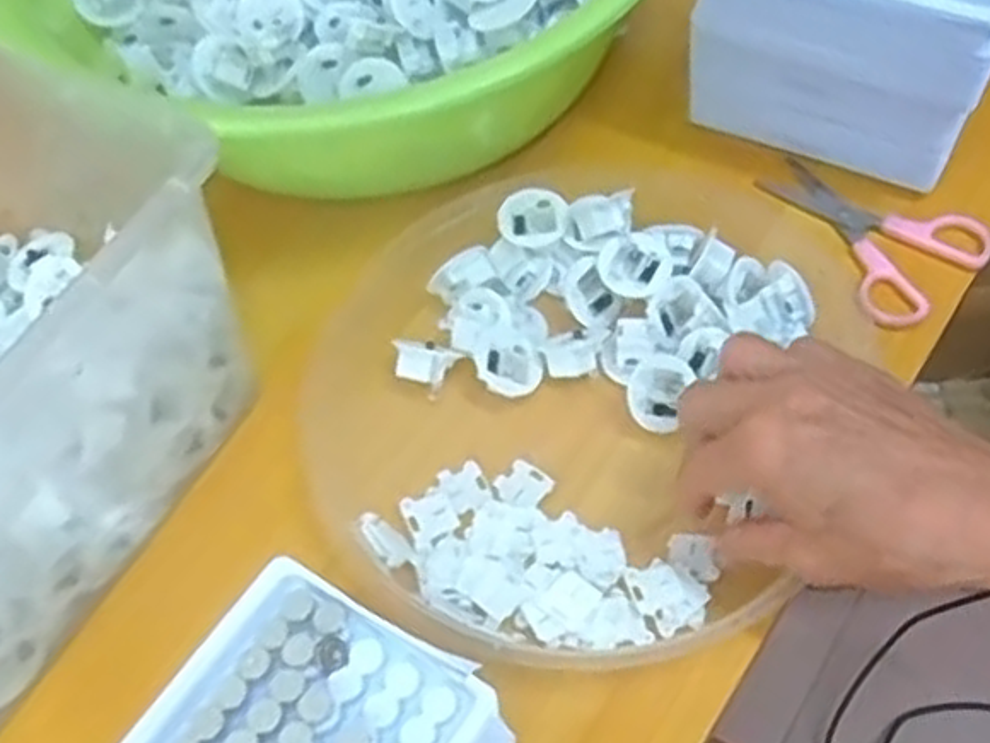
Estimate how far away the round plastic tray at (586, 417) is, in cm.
46.0
